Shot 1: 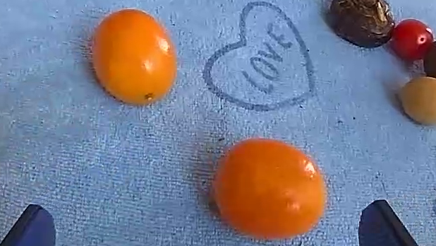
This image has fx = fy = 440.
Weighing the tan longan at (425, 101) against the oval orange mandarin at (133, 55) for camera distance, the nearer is the oval orange mandarin.
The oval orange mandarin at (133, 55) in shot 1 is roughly 3.5 cm across.
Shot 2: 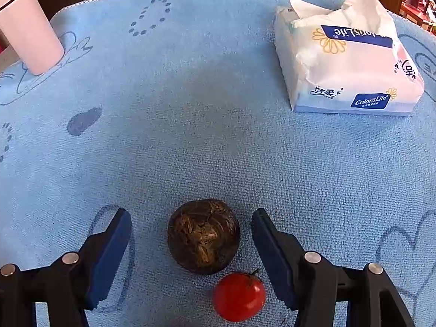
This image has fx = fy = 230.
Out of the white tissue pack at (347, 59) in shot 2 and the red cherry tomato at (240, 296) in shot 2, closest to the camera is the red cherry tomato.
